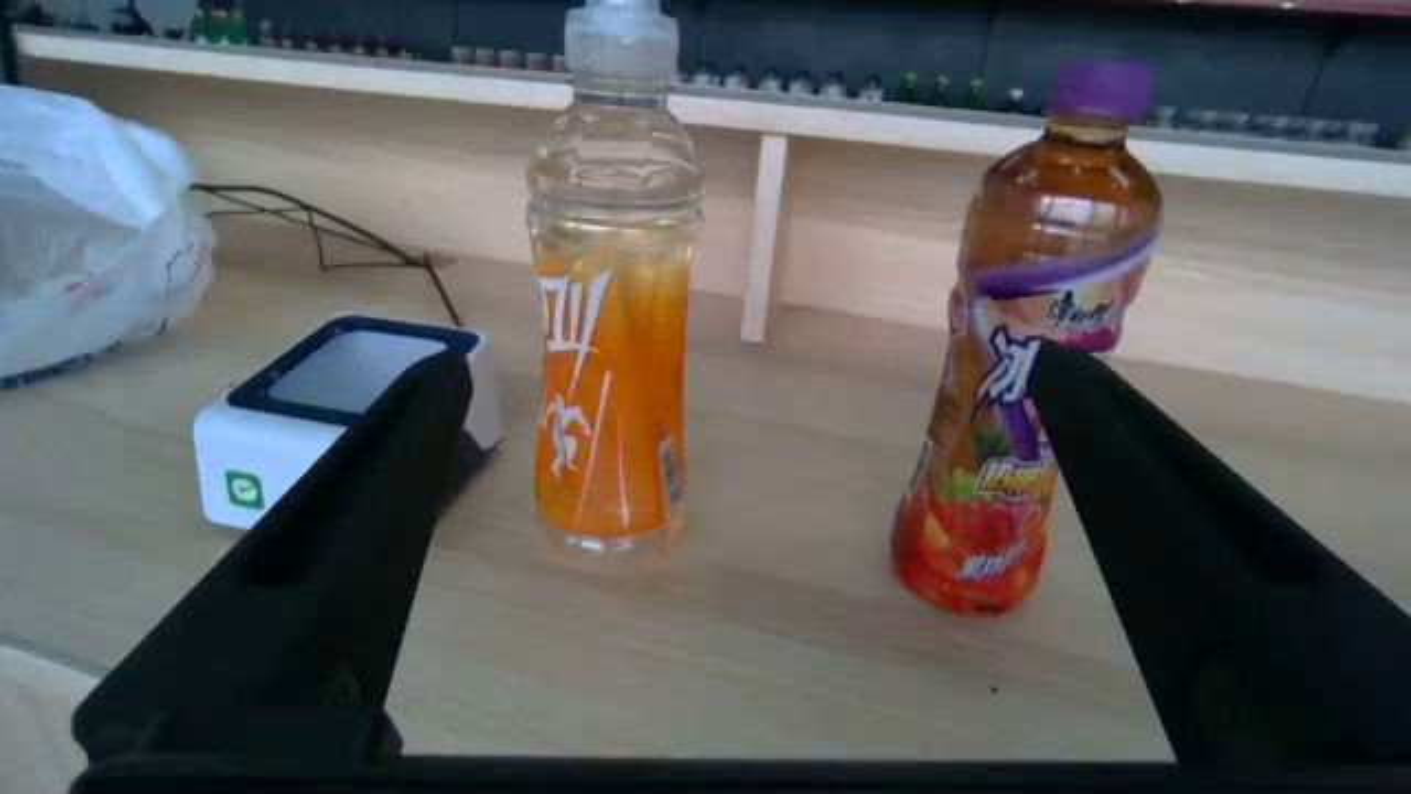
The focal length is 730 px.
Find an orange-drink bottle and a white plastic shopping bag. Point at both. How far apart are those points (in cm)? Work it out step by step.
Orange-drink bottle: pixel (600, 353), depth ≈ 28.0 cm
White plastic shopping bag: pixel (89, 223), depth ≈ 57.8 cm
Difference in the image plane ≈ 46.6 cm
Depth difference = 57.8 − 28.0 = 29.8 cm
Straight-line distance = √(difference in the image plane² + depth difference²) = √(46.6² + 29.8²) = 55.3 cm
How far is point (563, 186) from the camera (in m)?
0.257
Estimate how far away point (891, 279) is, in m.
0.619
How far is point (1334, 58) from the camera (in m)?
1.555
